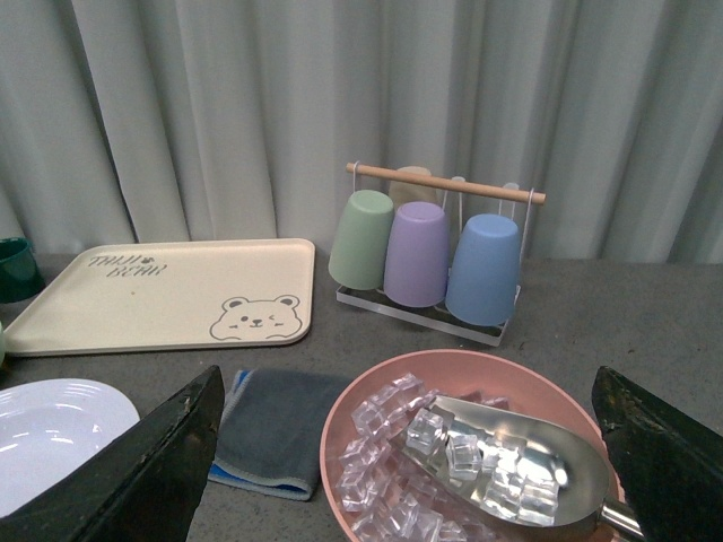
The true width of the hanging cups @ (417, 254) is 0.068 m.
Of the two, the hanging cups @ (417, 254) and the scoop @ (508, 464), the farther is the hanging cups.
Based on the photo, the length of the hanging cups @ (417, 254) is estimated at 0.123 m.
